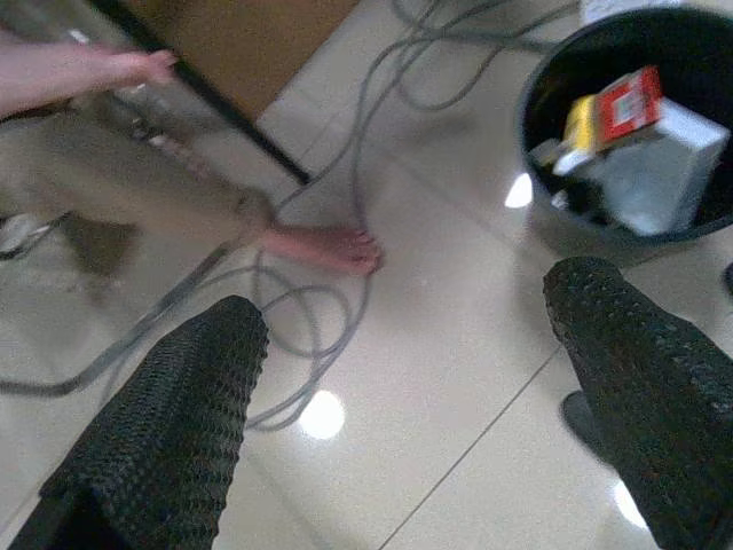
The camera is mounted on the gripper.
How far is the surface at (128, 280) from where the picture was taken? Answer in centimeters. Approximately 93.0 cm.
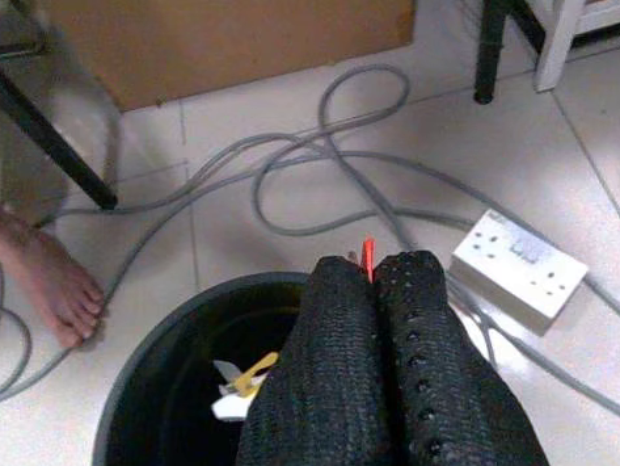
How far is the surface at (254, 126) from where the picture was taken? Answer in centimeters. Approximately 82.2 cm.
